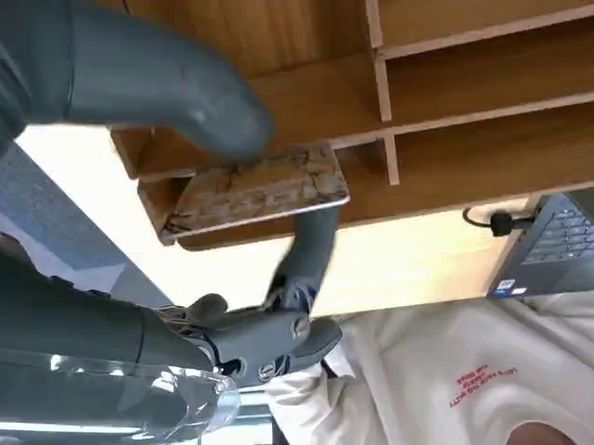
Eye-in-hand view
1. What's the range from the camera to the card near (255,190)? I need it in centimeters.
Approximately 12.7 centimeters.
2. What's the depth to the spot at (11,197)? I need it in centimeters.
I'd estimate 138.1 centimeters.
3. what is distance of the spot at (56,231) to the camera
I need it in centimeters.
I'd estimate 156.3 centimeters.
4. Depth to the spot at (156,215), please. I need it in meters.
About 0.171 meters.
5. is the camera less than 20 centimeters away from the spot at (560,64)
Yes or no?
yes
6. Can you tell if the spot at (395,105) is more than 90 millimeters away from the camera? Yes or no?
yes
